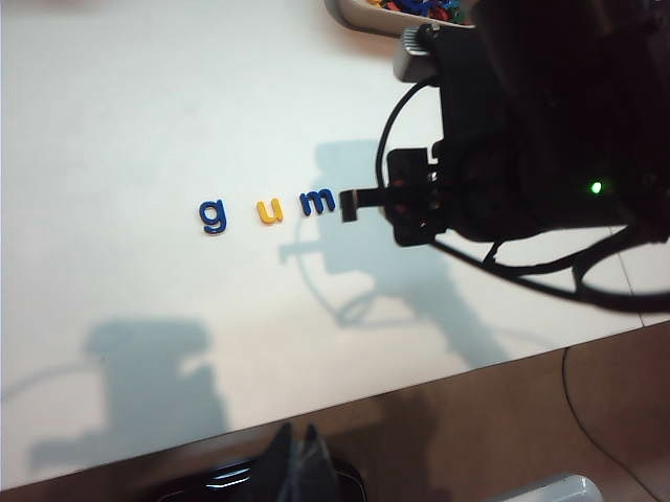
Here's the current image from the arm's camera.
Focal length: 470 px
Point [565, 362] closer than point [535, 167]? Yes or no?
no

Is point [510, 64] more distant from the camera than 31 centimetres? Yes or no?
no

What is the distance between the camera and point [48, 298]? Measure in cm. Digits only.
40.2

